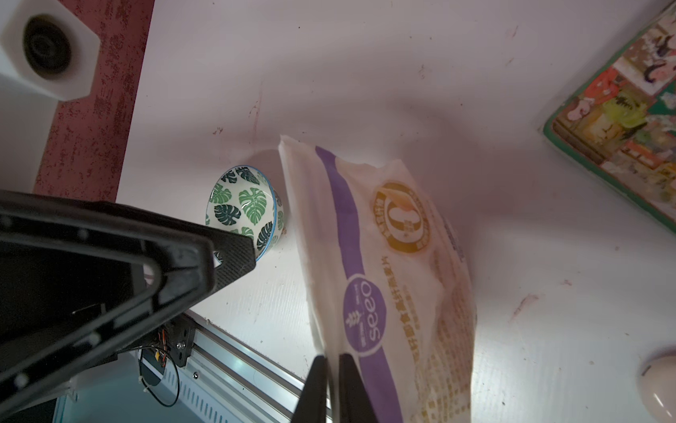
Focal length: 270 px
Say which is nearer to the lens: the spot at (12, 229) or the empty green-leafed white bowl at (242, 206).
Should be the spot at (12, 229).

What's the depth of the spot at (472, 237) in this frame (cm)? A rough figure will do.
It's about 26cm away.

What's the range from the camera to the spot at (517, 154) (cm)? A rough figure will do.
The depth is 25cm.

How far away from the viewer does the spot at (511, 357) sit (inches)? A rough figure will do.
Maybe 9in.

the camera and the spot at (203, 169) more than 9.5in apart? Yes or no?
yes

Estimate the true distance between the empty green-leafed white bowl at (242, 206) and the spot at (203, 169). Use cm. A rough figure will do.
My estimate is 13cm.

